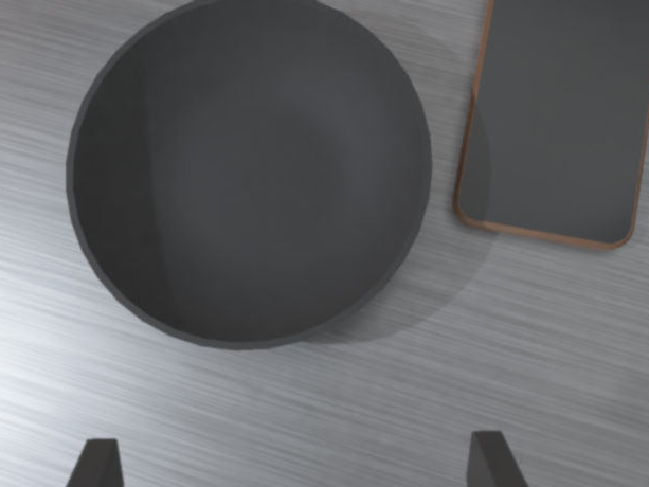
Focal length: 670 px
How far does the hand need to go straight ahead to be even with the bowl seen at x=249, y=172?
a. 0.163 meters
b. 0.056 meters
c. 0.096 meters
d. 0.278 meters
a.

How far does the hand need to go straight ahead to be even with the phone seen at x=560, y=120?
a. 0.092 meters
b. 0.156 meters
b.

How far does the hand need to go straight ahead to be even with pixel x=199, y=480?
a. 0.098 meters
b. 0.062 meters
a.

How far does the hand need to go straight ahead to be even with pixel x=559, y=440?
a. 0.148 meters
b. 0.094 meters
b.

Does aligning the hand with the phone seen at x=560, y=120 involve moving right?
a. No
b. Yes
b.

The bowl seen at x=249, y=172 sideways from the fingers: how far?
left: 0.018 meters

